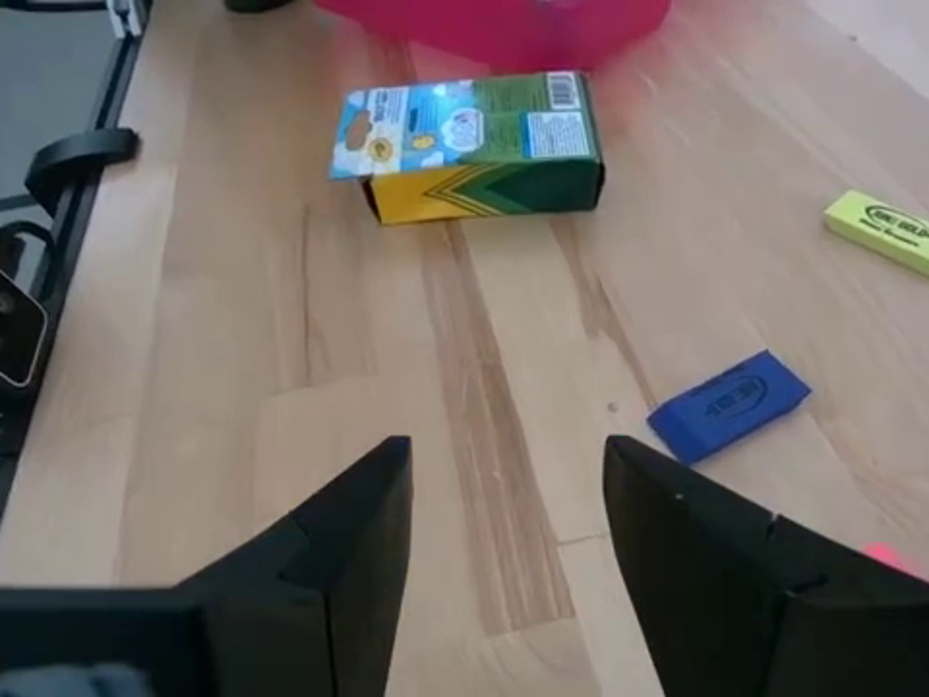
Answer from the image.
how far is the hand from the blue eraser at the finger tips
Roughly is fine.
Around 13 cm
